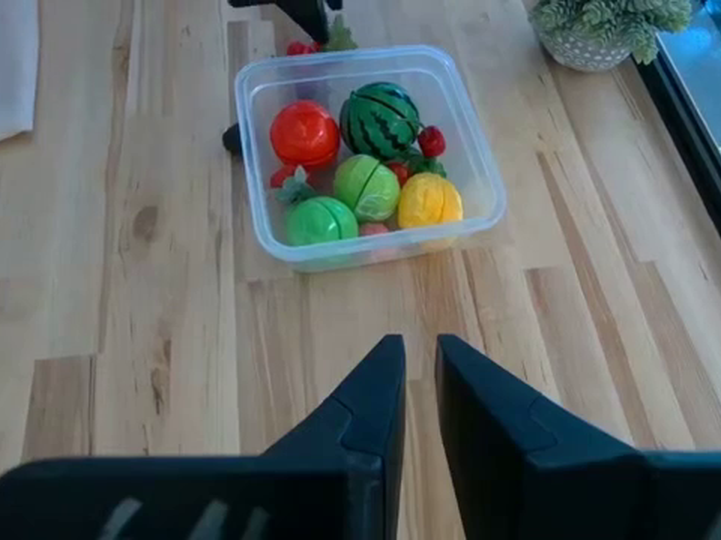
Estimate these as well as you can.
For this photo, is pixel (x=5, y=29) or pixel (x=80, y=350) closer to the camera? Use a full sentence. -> Of pixel (x=5, y=29) and pixel (x=80, y=350), the lower depth value goes to pixel (x=80, y=350).
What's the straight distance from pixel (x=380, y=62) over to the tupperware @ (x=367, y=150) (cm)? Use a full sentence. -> The estimated distance from the tupperware @ (x=367, y=150) to pixel (x=380, y=62) is 7.7 cm.
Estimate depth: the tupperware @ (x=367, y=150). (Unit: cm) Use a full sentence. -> Seen from the camera, the tupperware @ (x=367, y=150) lies at a depth of 39.3 cm.
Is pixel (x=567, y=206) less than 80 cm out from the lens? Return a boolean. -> true
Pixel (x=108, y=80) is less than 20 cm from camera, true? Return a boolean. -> false
